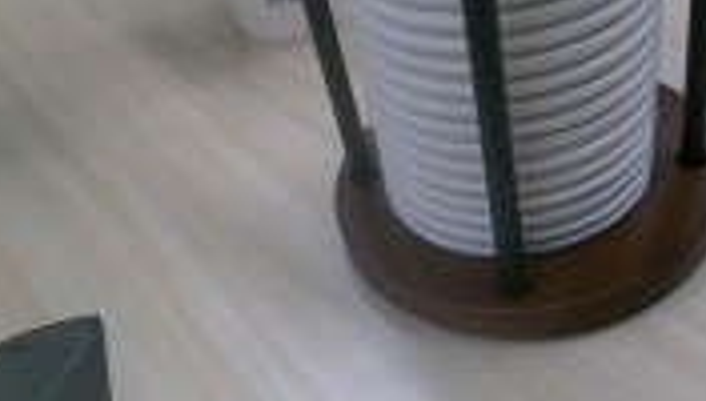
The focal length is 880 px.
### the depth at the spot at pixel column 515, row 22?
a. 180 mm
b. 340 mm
a.

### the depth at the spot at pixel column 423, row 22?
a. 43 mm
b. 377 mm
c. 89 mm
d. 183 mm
d.

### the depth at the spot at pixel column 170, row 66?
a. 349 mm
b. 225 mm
a.

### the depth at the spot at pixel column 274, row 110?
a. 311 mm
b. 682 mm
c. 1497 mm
a.

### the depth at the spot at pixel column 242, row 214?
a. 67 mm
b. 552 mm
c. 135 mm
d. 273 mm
d.

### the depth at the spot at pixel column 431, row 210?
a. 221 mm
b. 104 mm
a.

